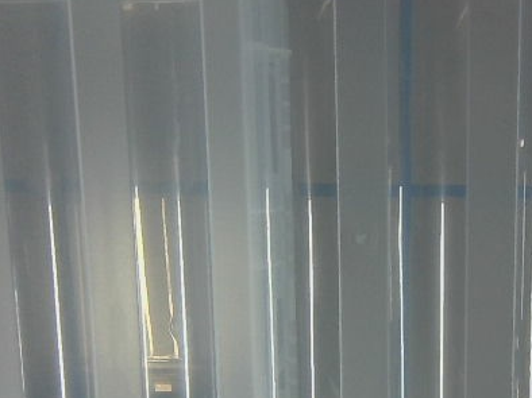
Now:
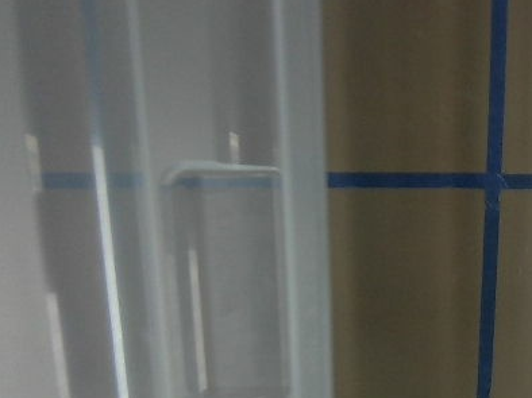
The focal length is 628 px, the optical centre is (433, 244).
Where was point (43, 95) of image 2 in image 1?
[358, 121]
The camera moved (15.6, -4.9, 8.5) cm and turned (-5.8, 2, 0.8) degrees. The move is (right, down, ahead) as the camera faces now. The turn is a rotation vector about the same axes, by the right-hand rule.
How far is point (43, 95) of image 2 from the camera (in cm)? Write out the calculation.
In image 1: (358, 121)
Lens distortion: small
With the camera's turn undone = (358, 121) rotated by (5.8, -2, -0.8) degrees = (331, 54)
Shift in x = 331 - 43 = 288 px
Pixels from centre = 331 - 433 = -102 px
Depth = (focal length * move right - pixels from centre * move ahead) / shift = (628 * 15.6 - (-102) * 8.5) / 288 = (9796.8 - (-867)) / 288 = 10663.8 / 288 = 37.0 cm
